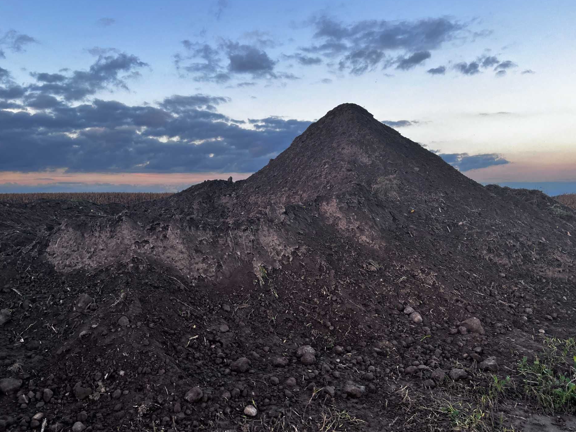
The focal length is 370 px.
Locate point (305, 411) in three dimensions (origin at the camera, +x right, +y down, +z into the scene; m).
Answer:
(0.16, 1.85, 3.54)

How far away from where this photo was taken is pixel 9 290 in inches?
205

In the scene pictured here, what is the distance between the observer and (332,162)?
1115 cm

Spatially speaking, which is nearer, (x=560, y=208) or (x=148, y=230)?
(x=148, y=230)

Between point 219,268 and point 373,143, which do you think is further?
point 373,143

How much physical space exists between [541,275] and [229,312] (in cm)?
680

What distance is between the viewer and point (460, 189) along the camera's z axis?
10847mm

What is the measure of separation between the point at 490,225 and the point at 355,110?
19.9 feet

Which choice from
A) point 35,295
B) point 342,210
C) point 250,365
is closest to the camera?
point 250,365

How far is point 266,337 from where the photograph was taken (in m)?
4.93

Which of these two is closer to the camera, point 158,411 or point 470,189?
point 158,411

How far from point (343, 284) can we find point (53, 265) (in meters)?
4.56

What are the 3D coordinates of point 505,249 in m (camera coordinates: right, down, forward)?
(4.86, 0.75, 8.43)

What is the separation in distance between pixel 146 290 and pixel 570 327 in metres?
6.75

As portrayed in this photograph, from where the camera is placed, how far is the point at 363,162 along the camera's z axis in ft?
36.2

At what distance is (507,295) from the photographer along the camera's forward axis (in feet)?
22.9

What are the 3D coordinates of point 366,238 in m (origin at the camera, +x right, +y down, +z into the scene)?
(1.53, 0.44, 7.31)

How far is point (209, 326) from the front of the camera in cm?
484

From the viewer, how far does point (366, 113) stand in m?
13.5

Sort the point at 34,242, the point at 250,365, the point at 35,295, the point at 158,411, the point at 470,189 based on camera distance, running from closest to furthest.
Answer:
the point at 158,411 → the point at 250,365 → the point at 35,295 → the point at 34,242 → the point at 470,189

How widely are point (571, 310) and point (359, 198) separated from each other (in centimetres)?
434

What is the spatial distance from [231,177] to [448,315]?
961 centimetres

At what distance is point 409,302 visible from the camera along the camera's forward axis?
617 cm
